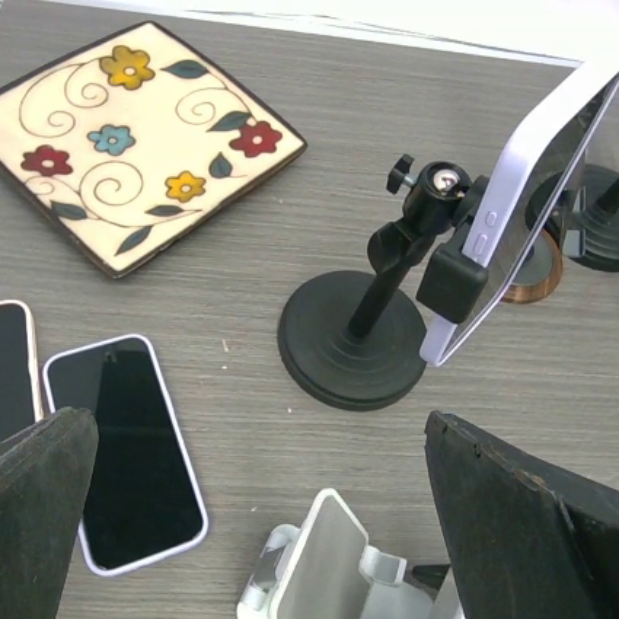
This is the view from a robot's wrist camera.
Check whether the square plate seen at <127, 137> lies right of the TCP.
no
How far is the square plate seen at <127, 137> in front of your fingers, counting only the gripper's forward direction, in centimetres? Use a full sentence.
Ignoring sideways offset, the square plate seen at <127, 137> is ahead of the fingertips along the tool axis by 36.4 centimetres.
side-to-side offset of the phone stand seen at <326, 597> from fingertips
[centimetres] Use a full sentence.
To be in line with the phone stand seen at <326, 597>, the fingertips should slide 2.9 centimetres to the right.
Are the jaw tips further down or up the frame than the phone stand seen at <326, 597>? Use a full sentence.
The jaw tips are further up in the frame.
